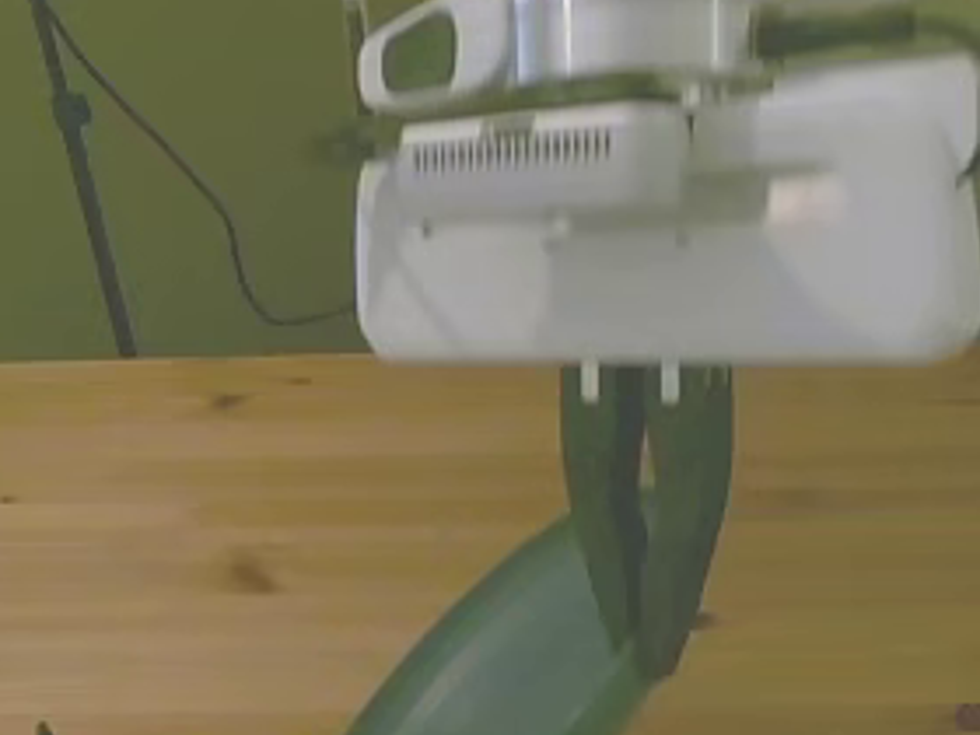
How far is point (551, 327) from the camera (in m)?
0.413
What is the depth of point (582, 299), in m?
0.405
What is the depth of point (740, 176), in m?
0.377
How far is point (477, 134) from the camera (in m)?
0.412
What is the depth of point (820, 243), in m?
0.363
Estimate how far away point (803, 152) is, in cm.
36.6
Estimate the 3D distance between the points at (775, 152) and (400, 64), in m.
0.122
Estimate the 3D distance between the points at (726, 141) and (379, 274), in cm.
12.8
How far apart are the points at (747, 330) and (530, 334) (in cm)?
7.2
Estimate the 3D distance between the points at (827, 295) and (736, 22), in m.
0.080
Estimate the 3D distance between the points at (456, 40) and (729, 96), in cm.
8.5
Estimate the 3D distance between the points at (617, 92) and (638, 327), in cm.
6.7
